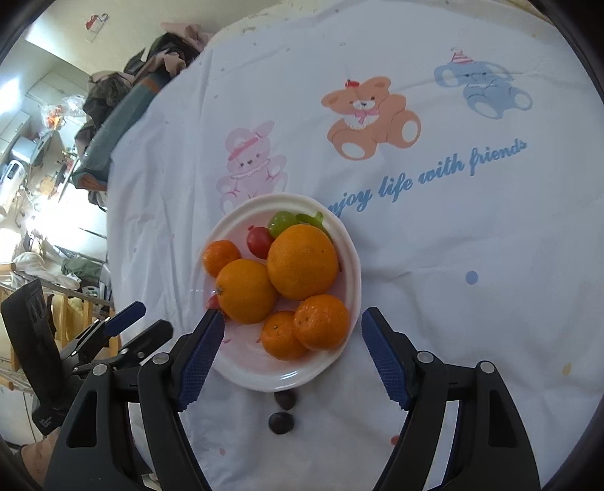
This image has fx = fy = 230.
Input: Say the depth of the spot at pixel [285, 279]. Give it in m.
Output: 0.180
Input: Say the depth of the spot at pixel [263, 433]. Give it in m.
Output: 0.183
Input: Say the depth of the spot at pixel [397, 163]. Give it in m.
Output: 0.191
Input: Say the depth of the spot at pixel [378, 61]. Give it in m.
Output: 0.228
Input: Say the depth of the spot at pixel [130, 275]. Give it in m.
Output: 0.362
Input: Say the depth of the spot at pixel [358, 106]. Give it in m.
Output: 0.228
